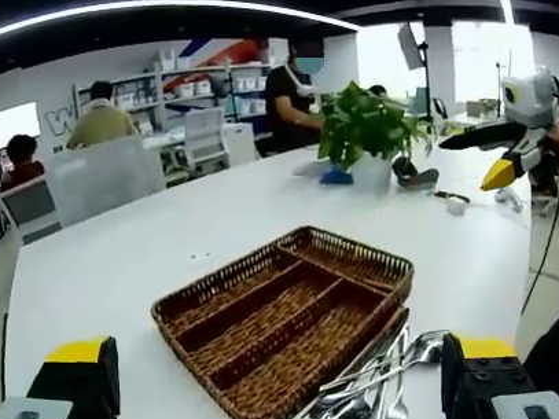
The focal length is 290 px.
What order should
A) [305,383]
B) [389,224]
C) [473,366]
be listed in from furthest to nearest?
[389,224] > [305,383] > [473,366]

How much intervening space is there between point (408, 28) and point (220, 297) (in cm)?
209.4

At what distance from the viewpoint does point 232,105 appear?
4339 millimetres

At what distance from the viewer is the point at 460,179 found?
36.76 inches

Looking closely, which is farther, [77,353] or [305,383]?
[305,383]

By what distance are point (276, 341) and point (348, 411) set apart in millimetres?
135

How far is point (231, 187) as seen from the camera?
1.055 meters

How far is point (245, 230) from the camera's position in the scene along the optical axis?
0.710 meters

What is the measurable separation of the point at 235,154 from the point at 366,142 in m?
2.579

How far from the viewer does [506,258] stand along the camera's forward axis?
465 millimetres

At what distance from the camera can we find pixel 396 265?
45.1 centimetres

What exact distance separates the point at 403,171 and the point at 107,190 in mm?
1103

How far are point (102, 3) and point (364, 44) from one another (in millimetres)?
4940

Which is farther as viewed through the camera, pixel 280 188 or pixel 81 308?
pixel 280 188

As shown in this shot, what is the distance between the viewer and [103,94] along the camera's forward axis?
2.014m

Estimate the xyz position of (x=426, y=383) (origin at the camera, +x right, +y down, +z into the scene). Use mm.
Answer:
(181, 209, 270)

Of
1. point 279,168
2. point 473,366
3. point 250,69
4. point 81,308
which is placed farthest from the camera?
point 250,69

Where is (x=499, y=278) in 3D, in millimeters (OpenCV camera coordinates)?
(415, 125, 417)

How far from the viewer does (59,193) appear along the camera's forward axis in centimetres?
89.2

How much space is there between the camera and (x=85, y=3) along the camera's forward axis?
245.1cm

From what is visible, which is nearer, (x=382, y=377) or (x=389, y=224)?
(x=382, y=377)

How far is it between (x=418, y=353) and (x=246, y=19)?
6628mm

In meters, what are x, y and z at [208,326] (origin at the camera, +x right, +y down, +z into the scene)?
(-0.099, 0.163, 0.373)
